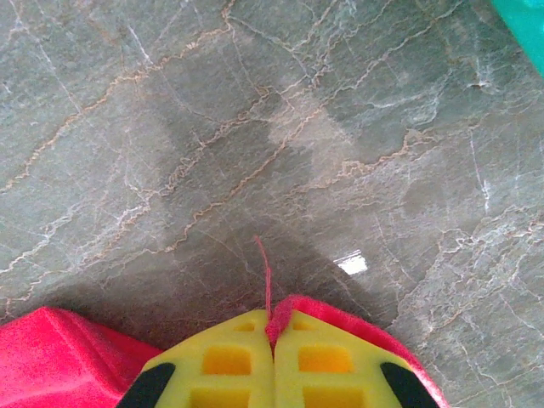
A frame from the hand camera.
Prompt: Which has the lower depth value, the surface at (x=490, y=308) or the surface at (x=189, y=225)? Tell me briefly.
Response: The surface at (x=189, y=225) is the nearer one.

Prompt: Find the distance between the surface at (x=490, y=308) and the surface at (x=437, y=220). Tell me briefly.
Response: The distance is about 5.3 centimeters.

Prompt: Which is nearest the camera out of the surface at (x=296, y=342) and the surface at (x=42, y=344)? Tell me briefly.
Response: Pretty sure it's the surface at (x=296, y=342).

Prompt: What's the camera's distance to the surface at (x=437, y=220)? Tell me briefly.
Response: 12.2 centimeters.

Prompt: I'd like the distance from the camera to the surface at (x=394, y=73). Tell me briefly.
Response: The depth is 10.3 centimeters.

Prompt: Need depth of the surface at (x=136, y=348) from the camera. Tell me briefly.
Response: Looks like 11.9 centimeters.

